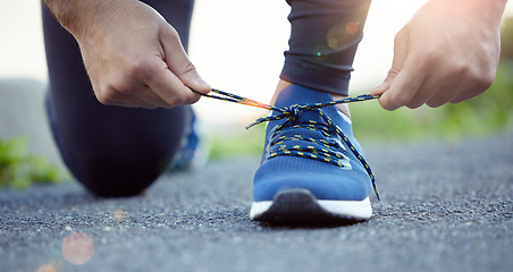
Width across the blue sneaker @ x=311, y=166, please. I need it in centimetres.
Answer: I'd put it at 10.1 centimetres.
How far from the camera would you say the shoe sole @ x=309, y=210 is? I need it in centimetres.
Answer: Maybe 57.7 centimetres.
